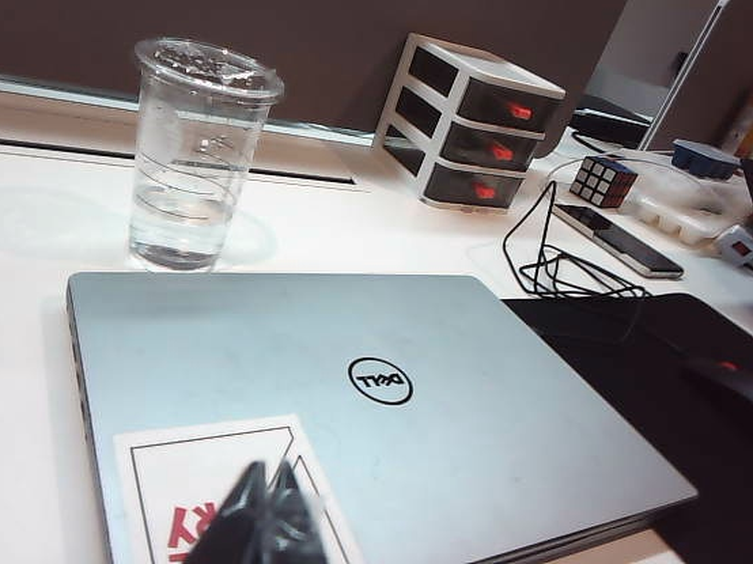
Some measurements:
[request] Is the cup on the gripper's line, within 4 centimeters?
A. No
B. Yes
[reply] A
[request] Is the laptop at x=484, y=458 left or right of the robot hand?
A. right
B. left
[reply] A
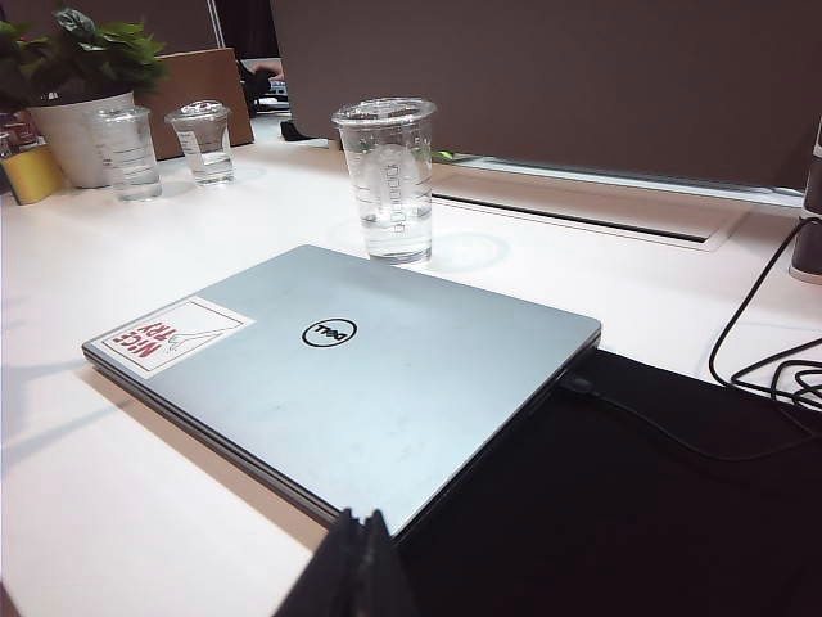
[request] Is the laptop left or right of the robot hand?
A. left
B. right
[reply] A
